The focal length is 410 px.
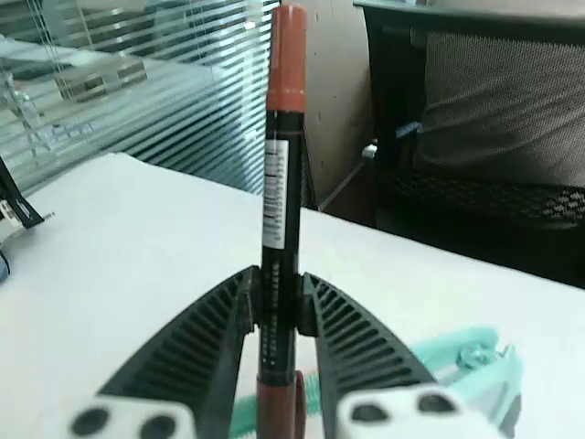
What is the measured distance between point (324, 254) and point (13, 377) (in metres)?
0.34

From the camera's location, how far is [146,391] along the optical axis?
0.08 m

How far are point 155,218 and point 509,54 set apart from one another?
1.866 feet

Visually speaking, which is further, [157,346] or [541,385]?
[541,385]

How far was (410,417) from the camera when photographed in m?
0.07

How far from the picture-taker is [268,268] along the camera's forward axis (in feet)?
0.43

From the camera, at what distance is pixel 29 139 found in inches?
29.05

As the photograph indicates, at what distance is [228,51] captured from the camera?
3.492 feet

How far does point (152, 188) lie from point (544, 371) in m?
0.57

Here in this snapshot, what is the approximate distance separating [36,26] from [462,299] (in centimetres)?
79.4

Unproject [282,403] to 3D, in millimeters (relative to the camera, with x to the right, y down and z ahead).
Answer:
(-7, 61, 138)

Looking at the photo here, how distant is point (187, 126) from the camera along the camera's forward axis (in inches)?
40.42

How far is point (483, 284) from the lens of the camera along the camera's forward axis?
0.47 metres

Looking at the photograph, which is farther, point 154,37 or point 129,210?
point 154,37

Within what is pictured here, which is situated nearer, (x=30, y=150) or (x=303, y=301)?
(x=303, y=301)

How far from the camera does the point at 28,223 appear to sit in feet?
1.71

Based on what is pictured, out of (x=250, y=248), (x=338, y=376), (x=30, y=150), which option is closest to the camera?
(x=338, y=376)

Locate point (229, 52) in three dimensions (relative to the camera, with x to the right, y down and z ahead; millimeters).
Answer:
(-188, -432, 1069)

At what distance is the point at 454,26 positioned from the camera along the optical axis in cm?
60.1

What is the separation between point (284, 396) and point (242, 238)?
1.361ft

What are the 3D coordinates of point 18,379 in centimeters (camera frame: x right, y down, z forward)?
(-26.8, 15.0, 38.8)

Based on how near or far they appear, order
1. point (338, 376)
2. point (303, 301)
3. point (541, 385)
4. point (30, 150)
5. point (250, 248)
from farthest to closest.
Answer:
point (30, 150) → point (250, 248) → point (541, 385) → point (303, 301) → point (338, 376)

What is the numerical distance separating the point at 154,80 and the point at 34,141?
28.8 cm
